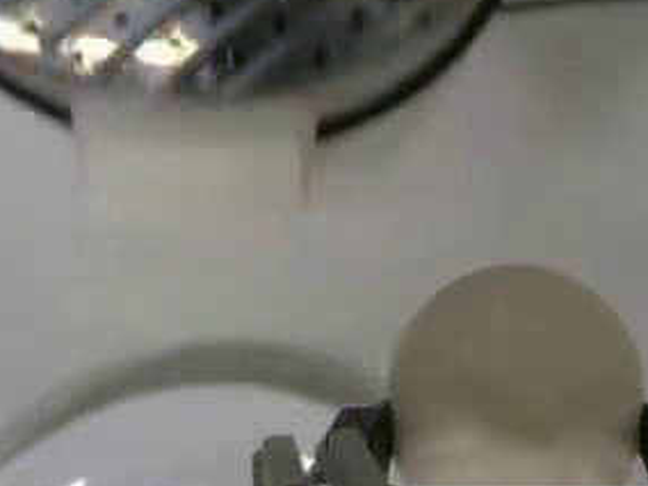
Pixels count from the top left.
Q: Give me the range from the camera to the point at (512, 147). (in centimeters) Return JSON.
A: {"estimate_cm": 49.5}
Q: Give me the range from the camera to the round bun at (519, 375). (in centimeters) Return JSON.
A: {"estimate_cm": 20.5}
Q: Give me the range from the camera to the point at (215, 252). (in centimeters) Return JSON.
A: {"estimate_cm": 48.5}
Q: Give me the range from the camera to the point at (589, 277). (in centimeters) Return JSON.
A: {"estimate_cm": 48.1}
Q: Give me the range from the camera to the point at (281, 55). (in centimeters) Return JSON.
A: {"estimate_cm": 35.6}
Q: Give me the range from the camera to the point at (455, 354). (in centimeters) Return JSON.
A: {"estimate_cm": 21.2}
